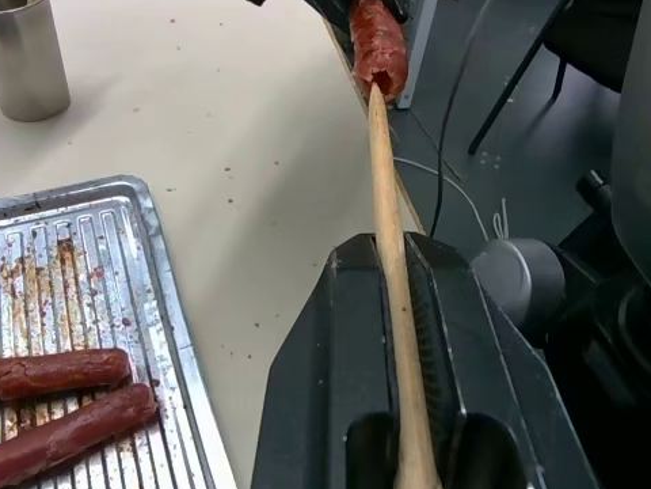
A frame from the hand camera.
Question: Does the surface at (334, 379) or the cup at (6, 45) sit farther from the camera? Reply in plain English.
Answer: The farther one is the cup at (6, 45).

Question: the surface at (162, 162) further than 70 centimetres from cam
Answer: No

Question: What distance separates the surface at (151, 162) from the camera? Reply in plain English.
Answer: Somewhere near 38.0 centimetres.

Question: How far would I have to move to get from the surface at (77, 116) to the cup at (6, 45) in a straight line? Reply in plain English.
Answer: Looks like 6.6 centimetres.

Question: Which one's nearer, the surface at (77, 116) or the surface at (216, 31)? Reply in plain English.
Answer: the surface at (77, 116)

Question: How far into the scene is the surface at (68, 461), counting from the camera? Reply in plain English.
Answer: I'd estimate 24.4 centimetres.

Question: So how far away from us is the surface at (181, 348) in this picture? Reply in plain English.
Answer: I'd estimate 28.3 centimetres.

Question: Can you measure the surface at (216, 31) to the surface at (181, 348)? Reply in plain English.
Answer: About 33.2 centimetres, straight-line.

